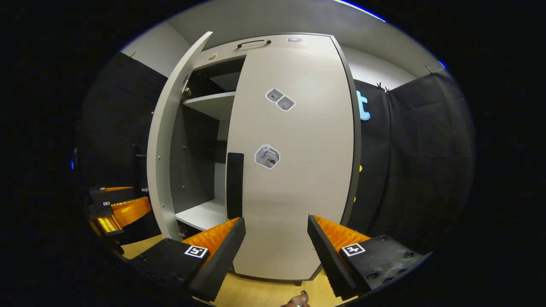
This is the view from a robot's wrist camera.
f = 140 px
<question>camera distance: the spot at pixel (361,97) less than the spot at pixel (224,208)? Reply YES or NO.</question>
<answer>NO</answer>
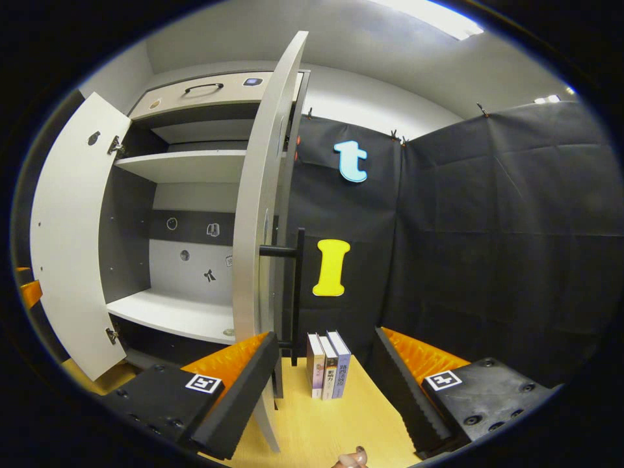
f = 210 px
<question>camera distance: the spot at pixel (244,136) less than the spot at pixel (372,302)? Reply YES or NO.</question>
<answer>YES</answer>
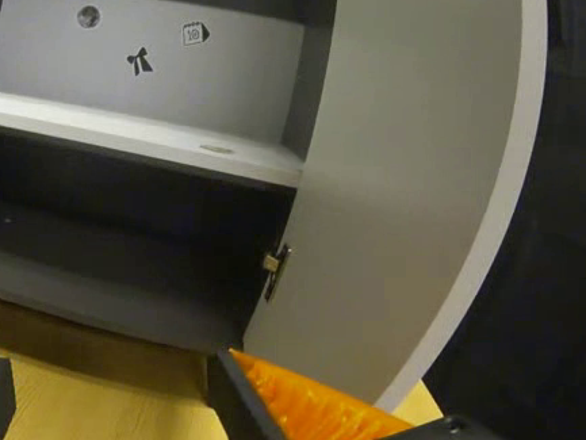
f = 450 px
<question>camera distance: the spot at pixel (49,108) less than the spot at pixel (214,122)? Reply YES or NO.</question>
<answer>YES</answer>
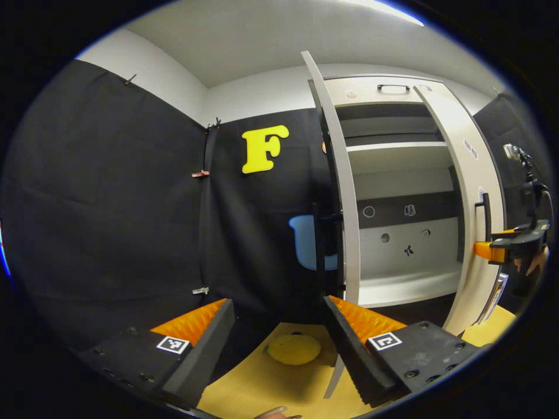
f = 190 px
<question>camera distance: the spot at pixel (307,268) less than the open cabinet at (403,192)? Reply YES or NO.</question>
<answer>NO</answer>
